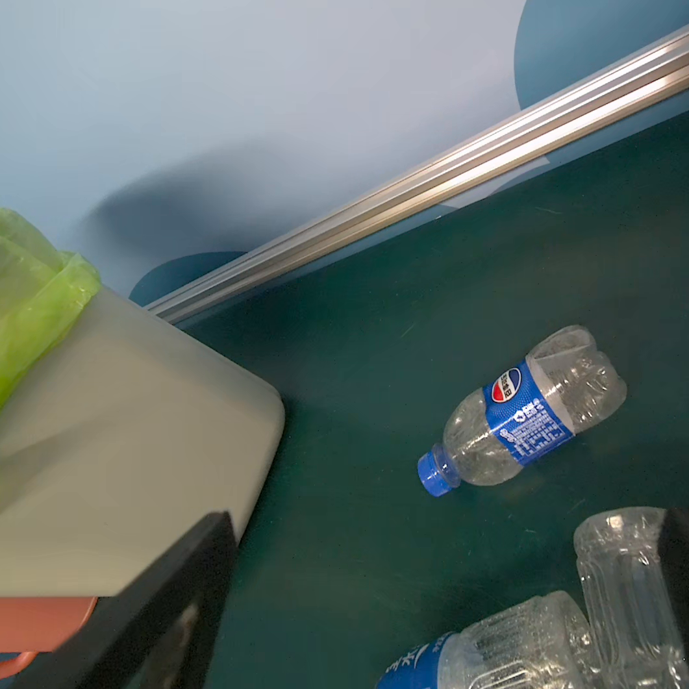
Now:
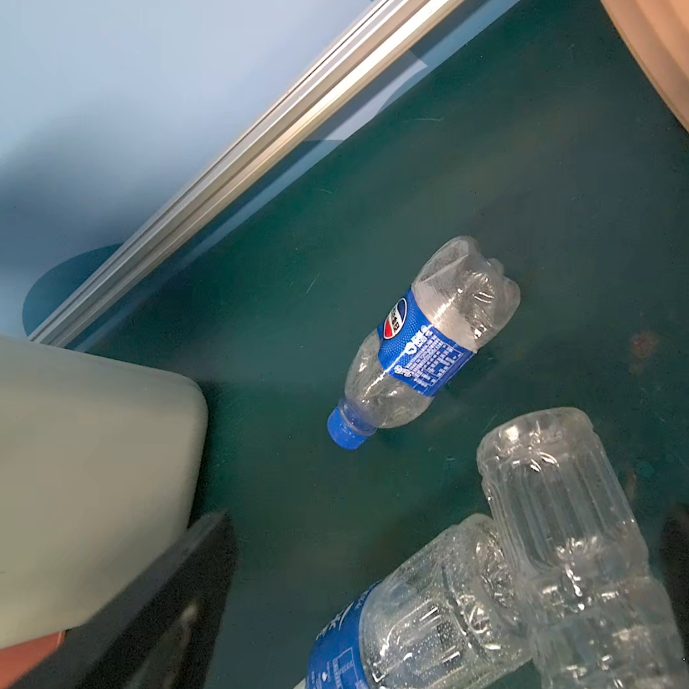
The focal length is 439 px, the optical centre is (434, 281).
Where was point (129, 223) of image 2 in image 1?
[253, 238]
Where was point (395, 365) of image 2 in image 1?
[501, 428]
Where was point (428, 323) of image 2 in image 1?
[541, 397]
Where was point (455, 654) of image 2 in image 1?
out of view
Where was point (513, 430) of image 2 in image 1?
[618, 519]
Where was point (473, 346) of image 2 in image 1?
[574, 428]
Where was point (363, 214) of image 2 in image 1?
[468, 279]
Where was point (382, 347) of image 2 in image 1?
[489, 407]
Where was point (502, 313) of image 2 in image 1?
[608, 406]
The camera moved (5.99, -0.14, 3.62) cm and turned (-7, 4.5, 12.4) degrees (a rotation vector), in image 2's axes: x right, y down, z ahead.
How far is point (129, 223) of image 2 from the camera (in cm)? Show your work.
In image 1: (253, 238)
Lens distortion: small
Corrected for the turn = (253, 238) rotated by (7, -4.5, -12.4) degrees = (197, 227)
Shift in x = 197 - 129 = 68 px
Pixels from centre = 197 - 434 = -237 px
Depth = (focal length * move right - pixels from centre * move ahead) / shift = (439 * 5.99 - (-237) * 3.62) / 68 = (2629.61 - (-857.94)) / 68 = 3487.55 / 68 = 51.3 cm
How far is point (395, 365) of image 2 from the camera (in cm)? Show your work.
In image 1: (501, 428)
Lens distortion: small, but non-square pixels can throw off triangulation
Depth ≈ 26.8 cm
